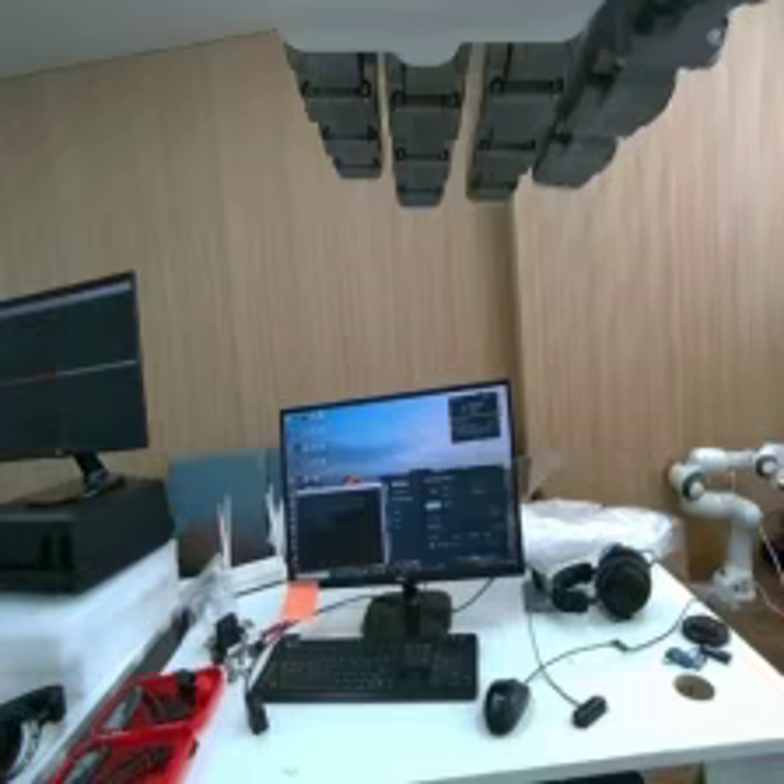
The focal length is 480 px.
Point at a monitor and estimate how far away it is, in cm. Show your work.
Pixel: (421, 484)
Edge pixels: (284, 494), (517, 478)
Span in pixels = √((517 − 284)² + (494 − 478)²) = 234 px
Real span ≈ 54.2 cm
Distance from the camera = focal length × real span / span in pixels = 480 × 54.2 / 234 = 111.2 cm
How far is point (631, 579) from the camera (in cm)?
98.8
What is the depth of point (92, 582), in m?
1.087
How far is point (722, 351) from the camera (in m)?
2.583
